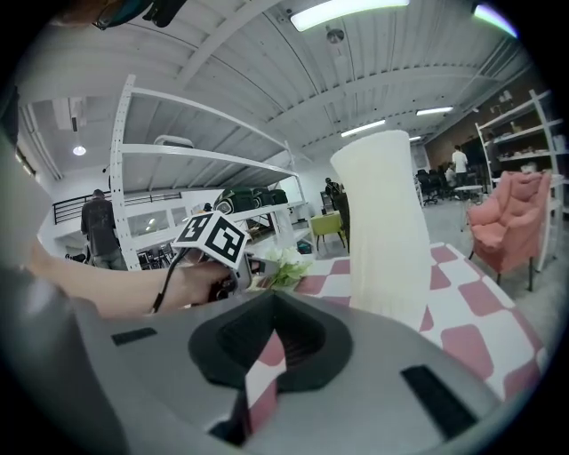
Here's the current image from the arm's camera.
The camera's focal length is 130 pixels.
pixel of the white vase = (383,239)
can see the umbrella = false
